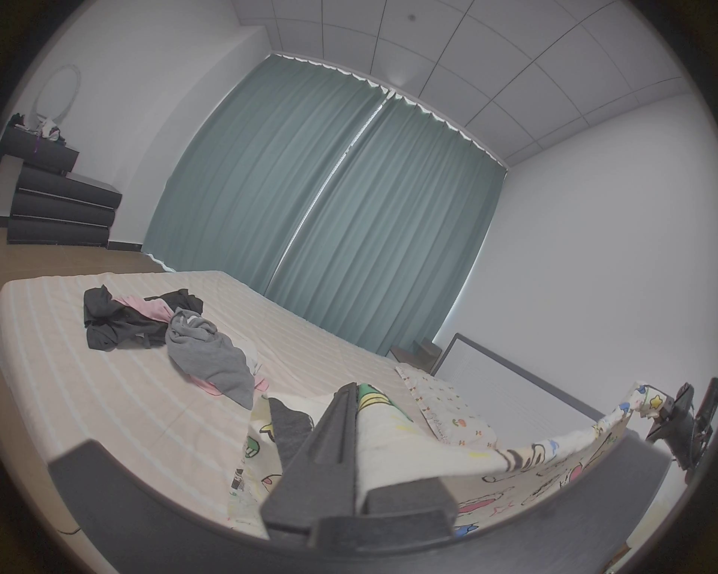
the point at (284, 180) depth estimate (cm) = 156
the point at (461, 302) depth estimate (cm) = 171
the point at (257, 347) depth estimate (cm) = 73
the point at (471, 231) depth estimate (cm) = 178
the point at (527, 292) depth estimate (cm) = 104
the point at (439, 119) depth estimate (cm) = 163
